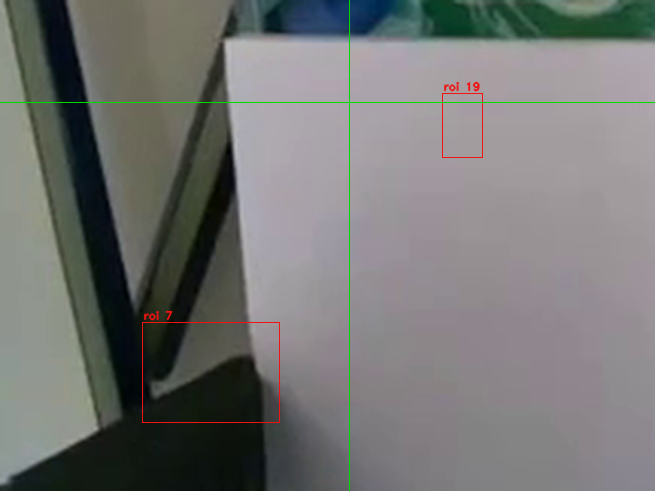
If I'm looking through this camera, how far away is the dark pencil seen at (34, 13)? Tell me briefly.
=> Around 12cm.
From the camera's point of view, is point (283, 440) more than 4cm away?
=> Yes.
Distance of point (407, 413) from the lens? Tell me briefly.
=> About 10cm from the camera.
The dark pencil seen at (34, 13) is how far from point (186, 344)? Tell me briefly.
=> ~5cm
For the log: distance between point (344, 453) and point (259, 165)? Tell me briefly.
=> 3cm
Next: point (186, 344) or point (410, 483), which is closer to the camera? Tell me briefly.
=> I'd say point (410, 483).
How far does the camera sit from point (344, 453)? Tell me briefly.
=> Somewhere near 10cm.
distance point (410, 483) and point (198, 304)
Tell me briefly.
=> Straight line: 5cm.
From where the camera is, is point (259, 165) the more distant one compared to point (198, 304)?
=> No.
